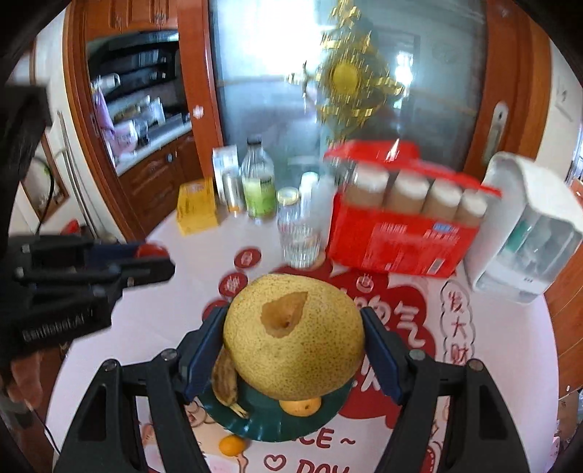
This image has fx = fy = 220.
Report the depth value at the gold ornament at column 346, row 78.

Approximately 33.8 cm

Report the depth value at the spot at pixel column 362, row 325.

Approximately 10.2 cm

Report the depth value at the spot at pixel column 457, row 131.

Approximately 33.1 cm

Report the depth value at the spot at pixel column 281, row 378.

Approximately 8.2 cm

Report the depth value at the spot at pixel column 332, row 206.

Approximately 42.9 cm

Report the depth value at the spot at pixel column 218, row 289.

Approximately 40.0 cm

